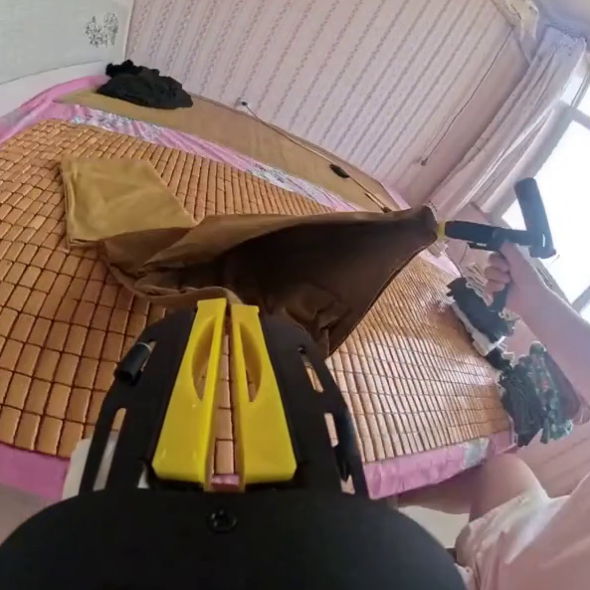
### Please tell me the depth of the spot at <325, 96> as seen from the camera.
1754 mm

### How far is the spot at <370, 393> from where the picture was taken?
521 mm

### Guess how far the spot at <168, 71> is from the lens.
1385 mm

